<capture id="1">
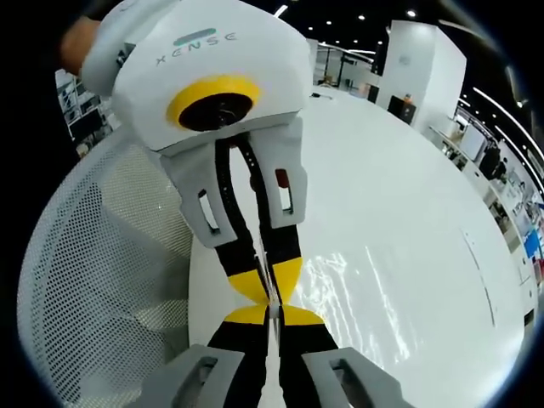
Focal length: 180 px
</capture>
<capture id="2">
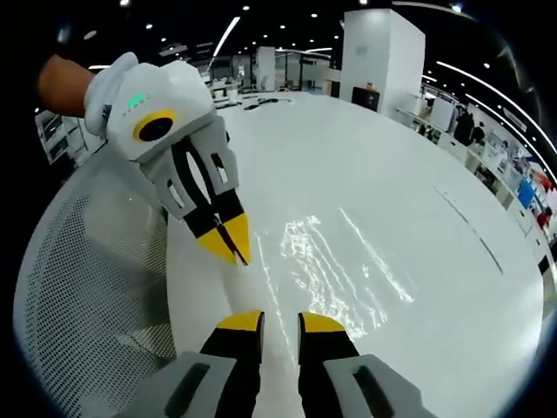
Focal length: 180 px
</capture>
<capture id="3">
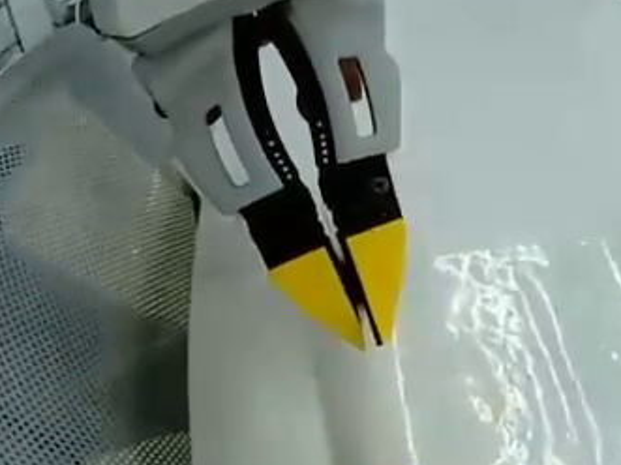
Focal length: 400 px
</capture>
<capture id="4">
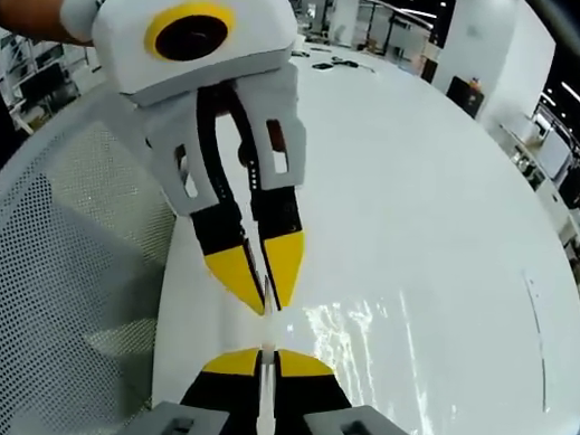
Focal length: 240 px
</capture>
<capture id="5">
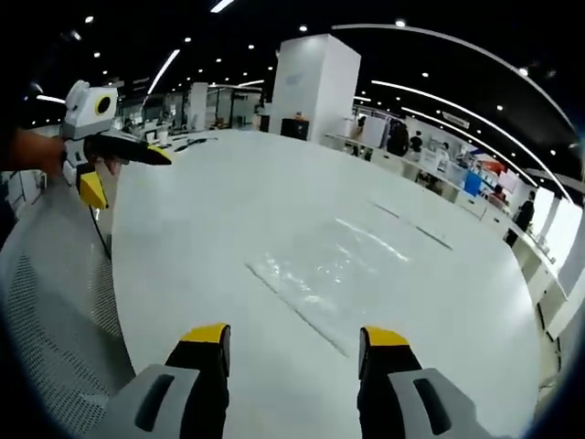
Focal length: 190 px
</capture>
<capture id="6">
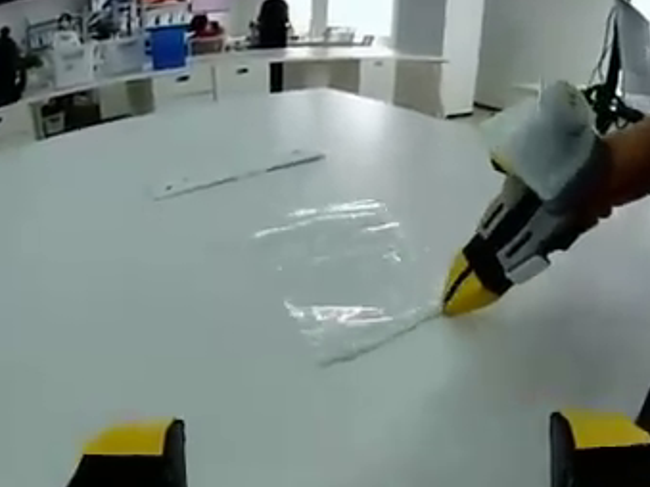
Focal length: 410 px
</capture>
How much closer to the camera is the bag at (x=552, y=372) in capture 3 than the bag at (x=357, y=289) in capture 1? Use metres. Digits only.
0.035
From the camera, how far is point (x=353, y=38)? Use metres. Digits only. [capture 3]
0.111
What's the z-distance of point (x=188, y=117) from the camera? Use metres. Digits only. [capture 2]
0.083
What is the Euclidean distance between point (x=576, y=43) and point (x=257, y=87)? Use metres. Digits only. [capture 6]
3.817
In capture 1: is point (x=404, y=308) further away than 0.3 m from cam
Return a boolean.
false
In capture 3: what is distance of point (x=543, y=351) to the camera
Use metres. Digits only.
0.160
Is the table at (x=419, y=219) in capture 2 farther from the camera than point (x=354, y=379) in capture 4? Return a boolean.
true
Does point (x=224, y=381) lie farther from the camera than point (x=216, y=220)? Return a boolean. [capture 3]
false
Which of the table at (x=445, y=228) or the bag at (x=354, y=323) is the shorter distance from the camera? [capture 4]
bag
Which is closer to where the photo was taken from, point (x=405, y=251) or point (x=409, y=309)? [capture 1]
point (x=409, y=309)
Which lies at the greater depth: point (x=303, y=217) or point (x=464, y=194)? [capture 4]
point (x=464, y=194)
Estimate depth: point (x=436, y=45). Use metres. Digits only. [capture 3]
0.408
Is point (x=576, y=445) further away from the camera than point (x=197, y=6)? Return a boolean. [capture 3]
true
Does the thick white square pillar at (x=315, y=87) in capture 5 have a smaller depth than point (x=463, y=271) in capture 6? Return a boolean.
false
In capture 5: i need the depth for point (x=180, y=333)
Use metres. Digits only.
0.150
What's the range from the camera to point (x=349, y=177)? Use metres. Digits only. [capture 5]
0.667
